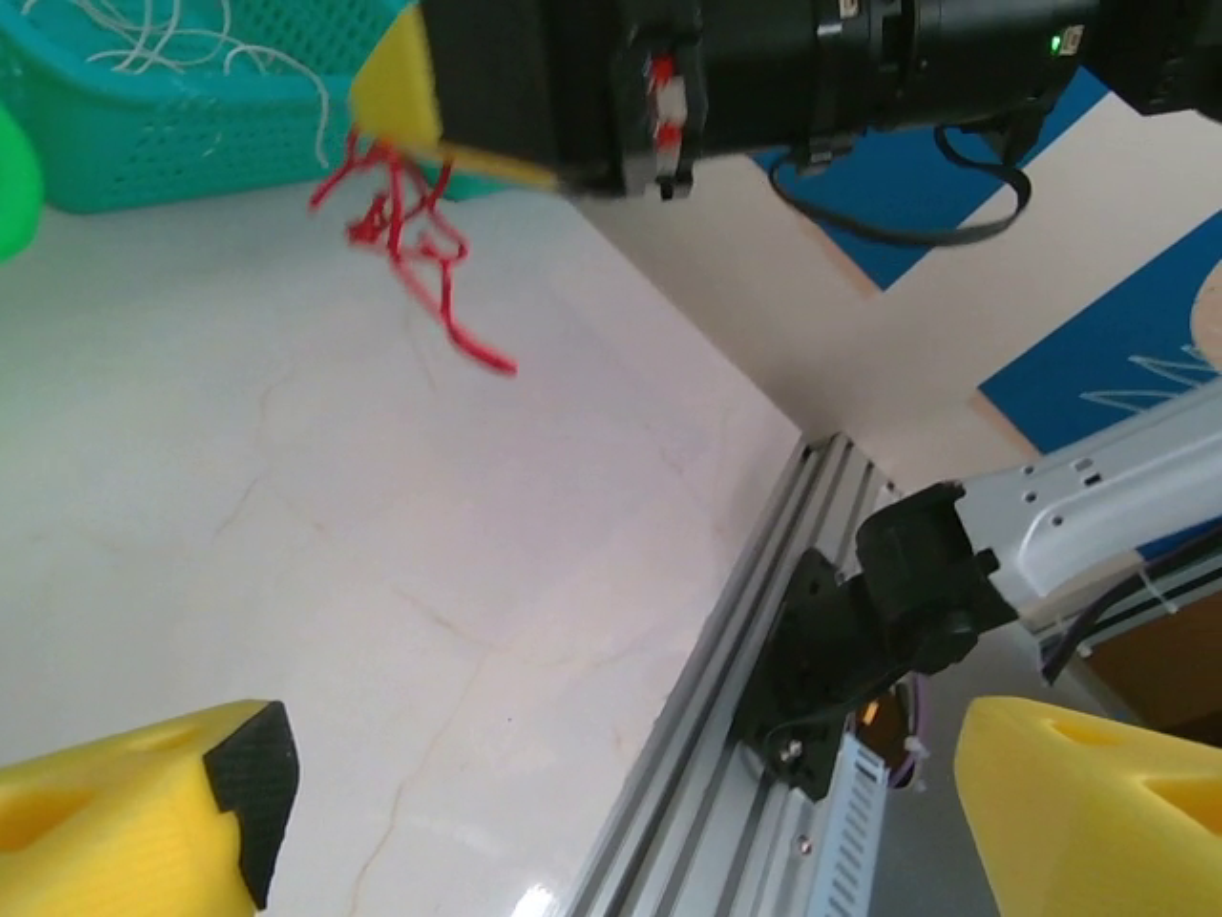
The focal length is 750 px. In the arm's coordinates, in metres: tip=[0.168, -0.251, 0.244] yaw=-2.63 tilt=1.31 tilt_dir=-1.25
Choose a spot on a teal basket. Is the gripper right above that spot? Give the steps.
Teal basket: pixel (159, 134)
Going straight down, the gripper lands: below the image
Error right in the image ≈ -0.151 m
Error up in the image ≈ 0.305 m
Image right, in the arm's axes = (cos(yaw), sin(yaw)) = (cos(-2.63), sin(-2.63)) = (-0.872, -0.490)
Image up, in the arm's axes = (-sin(yaw), cos(yaw)) = (0.490, -0.872)
Move = error right × image right + error up × image up = -0.151 × (-0.872, -0.490) + 0.305 × (0.490, -0.872) = (0.281, -0.192) m
Target = tip + move = (0.168, -0.251) + (0.281, -0.192) = (0.449, -0.443) m
Distance to move = √(0.281² + (-0.192)²) = 0.340 m
Lined up (within 0.02 m)? 0.340 ≥ 0.02, so no
